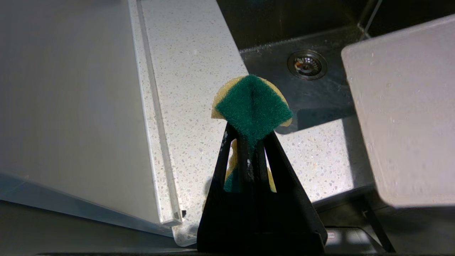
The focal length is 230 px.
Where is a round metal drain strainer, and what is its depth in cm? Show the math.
Position in the image: (307, 64)
Edges: (287, 65), (326, 65)
Apparent size = 326 − 287 = 39 px
True size ≈ 11.8 cm
Depth = focal length × true size ÷ apparent size = 230 × 11.8 ÷ 39 = 69.6 cm
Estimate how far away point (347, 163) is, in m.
0.316
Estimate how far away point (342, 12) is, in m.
0.702
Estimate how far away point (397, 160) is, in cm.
25.1
